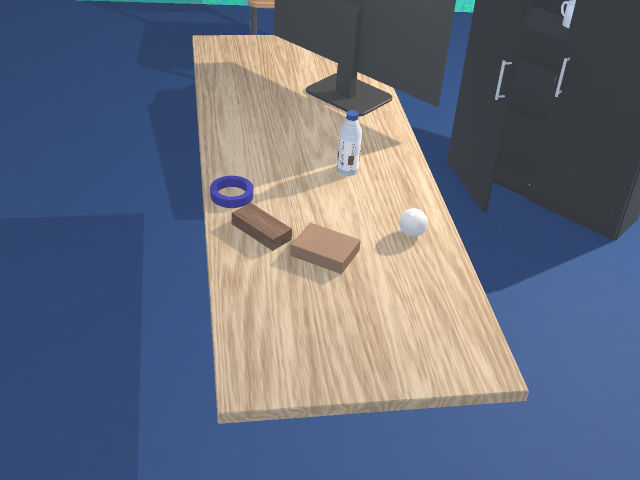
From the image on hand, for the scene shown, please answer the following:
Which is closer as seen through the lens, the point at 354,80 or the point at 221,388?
the point at 221,388

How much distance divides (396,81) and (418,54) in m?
0.119

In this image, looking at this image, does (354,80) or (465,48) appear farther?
(465,48)

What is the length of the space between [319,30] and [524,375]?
4.068ft

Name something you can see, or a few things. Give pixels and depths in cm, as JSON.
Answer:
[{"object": "ball", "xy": [413, 222], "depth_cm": 196.8}, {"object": "monitor", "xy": [371, 46], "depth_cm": 240.2}]

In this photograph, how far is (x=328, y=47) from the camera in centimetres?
251.4

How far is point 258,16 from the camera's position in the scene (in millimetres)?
4779

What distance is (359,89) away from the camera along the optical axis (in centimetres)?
255.9

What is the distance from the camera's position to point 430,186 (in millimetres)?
2186

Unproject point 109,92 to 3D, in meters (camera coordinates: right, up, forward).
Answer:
(-0.980, 0.686, 3.995)

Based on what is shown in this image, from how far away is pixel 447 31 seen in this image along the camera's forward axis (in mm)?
2209

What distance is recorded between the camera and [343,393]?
5.292 ft

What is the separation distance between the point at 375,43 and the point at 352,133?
0.389 meters

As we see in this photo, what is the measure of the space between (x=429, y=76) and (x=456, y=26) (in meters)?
2.672

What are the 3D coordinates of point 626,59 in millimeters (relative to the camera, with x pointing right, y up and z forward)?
(1052, 620, 2946)

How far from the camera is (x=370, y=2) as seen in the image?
7.666 ft

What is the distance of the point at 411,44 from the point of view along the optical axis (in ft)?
7.563

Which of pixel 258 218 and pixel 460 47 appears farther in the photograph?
pixel 460 47
